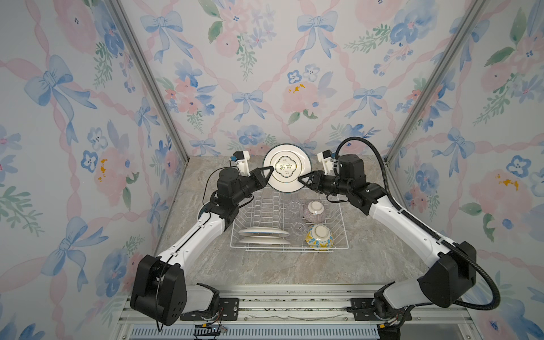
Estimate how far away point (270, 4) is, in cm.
72.2
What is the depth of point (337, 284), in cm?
82.3
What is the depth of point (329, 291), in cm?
82.0
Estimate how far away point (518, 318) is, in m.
0.596
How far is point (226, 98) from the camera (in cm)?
97.7
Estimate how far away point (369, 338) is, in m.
0.712
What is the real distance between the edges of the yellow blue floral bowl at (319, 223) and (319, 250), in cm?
10.6
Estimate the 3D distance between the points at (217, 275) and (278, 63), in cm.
89.0
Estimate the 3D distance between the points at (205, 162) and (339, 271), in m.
0.883
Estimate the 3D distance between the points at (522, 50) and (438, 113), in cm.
31.4
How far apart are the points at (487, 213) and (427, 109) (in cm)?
50.8
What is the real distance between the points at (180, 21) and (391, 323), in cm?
128.4
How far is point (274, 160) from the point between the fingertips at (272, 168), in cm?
2.8
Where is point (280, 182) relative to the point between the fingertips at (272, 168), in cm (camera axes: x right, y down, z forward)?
2.9, 5.1, -0.8
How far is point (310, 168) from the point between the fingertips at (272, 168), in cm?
14.0
